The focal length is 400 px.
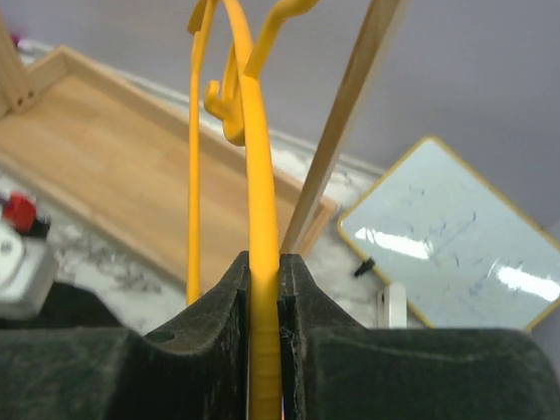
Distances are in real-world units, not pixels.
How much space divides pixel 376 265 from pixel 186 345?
567 millimetres

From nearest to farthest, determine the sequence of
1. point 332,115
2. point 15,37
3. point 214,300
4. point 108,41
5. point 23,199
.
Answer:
point 214,300 < point 23,199 < point 332,115 < point 108,41 < point 15,37

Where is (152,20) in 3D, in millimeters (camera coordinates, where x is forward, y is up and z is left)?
(653, 313, 211)

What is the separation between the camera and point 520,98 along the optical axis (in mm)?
556

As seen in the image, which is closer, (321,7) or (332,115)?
(332,115)

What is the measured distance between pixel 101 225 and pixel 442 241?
492 mm

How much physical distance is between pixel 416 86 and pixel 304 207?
0.309 m

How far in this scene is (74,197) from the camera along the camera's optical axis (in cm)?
61.1

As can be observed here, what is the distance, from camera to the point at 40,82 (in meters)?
0.689

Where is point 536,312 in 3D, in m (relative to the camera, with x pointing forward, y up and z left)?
(0.538, -0.143, -0.357)

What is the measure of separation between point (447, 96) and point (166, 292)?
50.7cm

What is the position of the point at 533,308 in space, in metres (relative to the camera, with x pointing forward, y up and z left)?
(0.540, -0.138, -0.353)

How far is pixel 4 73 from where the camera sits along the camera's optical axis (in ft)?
1.995

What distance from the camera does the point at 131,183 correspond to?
2.100 feet

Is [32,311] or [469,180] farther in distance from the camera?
[469,180]

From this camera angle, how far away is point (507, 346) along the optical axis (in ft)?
0.110

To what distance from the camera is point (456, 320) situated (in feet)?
1.858

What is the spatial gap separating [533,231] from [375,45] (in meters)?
0.444

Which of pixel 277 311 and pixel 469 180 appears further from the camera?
pixel 469 180

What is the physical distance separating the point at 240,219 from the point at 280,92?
0.234m

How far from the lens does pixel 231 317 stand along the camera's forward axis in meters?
0.086

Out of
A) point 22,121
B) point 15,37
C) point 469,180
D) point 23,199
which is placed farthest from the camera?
point 15,37

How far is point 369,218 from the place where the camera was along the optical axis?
2.030ft
